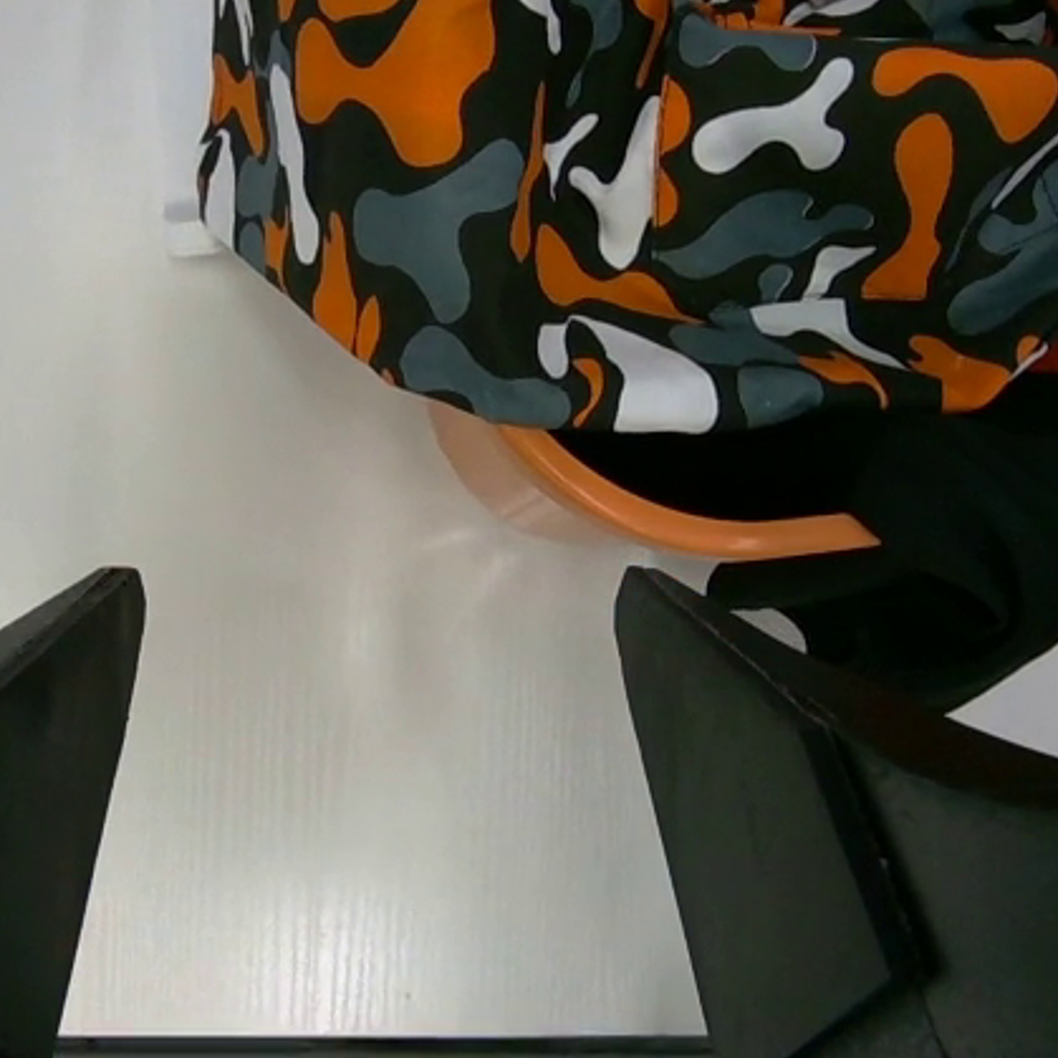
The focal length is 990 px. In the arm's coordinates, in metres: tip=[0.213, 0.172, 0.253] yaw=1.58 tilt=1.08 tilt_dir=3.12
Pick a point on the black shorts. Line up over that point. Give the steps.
Black shorts: at (983, 569)
Spot straight below the gripper: (349, 642)
Error right in the image: about 0.145 m
Error up in the image: about 0.011 m
Image right, in the arm's axes = (cos(yaw), sin(yaw)) = (cos(1.58), sin(1.58)) = (-0.009, 1.000)
Image up, in the arm's axes = (-sin(yaw), cos(yaw)) = (-1.000, -0.009)
Move = error right * image right + error up * image up = 0.145 * (-0.009, 1.000) + 0.011 * (-1.000, -0.009) = (-0.012, 0.145) m
Target = tip + move = (0.213, 0.172) + (-0.012, 0.145) = (0.201, 0.317) m
Length of the move = sqrt((-0.012)^2 + 0.145^2) = 0.145 m
Lined up to begin with (within 0.02 m)? 0.145 >= 0.02, so no
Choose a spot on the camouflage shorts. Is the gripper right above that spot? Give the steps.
Camouflage shorts: at (655, 155)
Spot straight below the gripper: (349, 642)
Error right in the image: about 0.077 m
Error up in the image: about 0.120 m
Image right, in the arm's axes = (cos(yaw), sin(yaw)) = (cos(1.58), sin(1.58)) = (-0.009, 1.000)
Image up, in the arm's axes = (-sin(yaw), cos(yaw)) = (-1.000, -0.009)
Move = error right * image right + error up * image up = 0.077 * (-0.009, 1.000) + 0.120 * (-1.000, -0.009) = (-0.121, 0.076) m
Target = tip + move = (0.213, 0.172) + (-0.121, 0.076) = (0.092, 0.248) m
Length of the move = sqrt((-0.121)^2 + 0.076^2) = 0.143 m
Lined up (within 0.02 m)? 0.143 >= 0.02, so no
